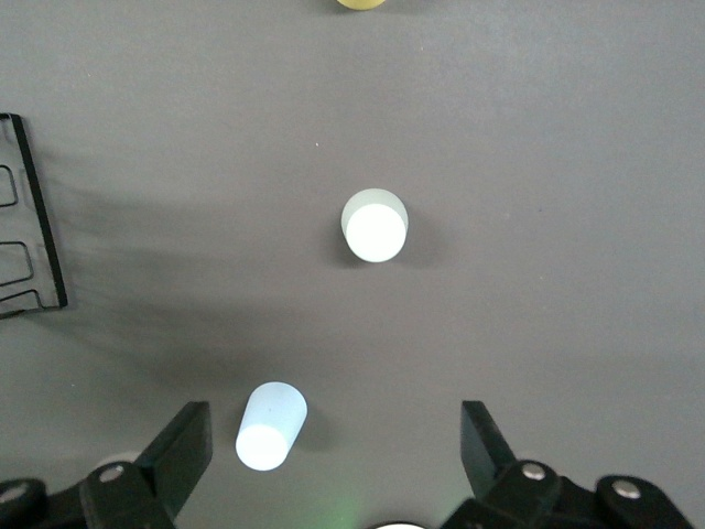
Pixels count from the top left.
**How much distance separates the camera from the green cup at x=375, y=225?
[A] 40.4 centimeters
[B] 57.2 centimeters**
[A]

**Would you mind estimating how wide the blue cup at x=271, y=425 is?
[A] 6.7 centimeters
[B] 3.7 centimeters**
[A]

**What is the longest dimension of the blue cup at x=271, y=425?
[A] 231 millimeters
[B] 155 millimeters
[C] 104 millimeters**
[C]

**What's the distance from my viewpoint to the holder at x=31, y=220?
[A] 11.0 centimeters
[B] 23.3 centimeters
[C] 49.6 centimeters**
[C]

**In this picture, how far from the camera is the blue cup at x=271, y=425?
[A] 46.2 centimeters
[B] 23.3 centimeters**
[A]

